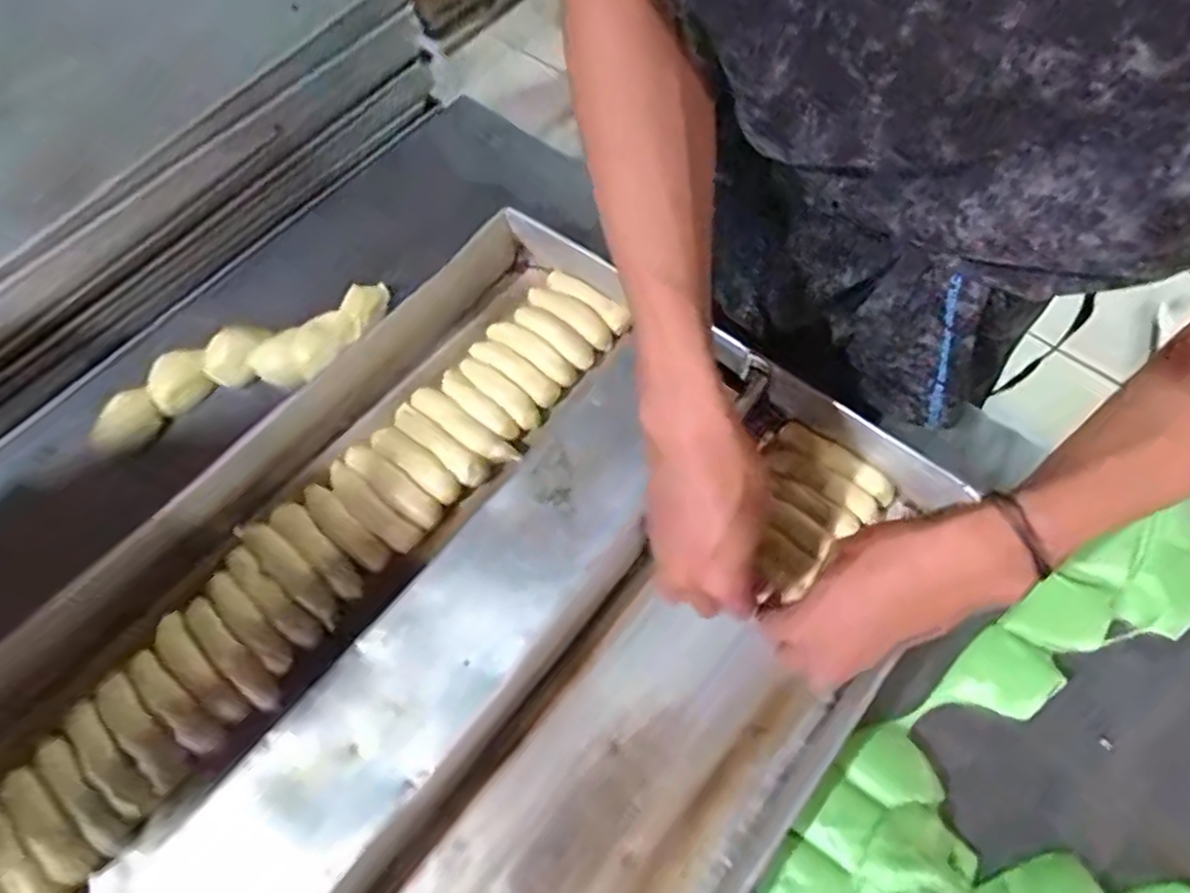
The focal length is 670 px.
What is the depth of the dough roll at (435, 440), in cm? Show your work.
Edge pixels: (395, 412), (484, 481)
Actual size ≈ 8.7 cm
Size in the image = √((484 - 395)² + (481 - 412)²) = 113 px
Depth = focal length · actual size / size in the image = 670 · 8.7 / 113 = 51.6 cm
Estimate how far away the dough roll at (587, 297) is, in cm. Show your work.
Edge pixels: (550, 272), (628, 326)
Actual size ≈ 8.1 cm
Size in the image = √((628 - 550)² + (326 - 272)²) = 95 px
Depth = focal length · actual size / size in the image = 670 · 8.1 / 95 = 57.1 cm
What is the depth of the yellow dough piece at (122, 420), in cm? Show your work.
Edge pixels: (91, 445), (153, 403)
Actual size ≈ 6.0 cm
Size in the image = √((153 - 91)² + (445 - 403)²) = 75 px
Depth = focal length · actual size / size in the image = 670 · 6.0 / 75 = 53.6 cm
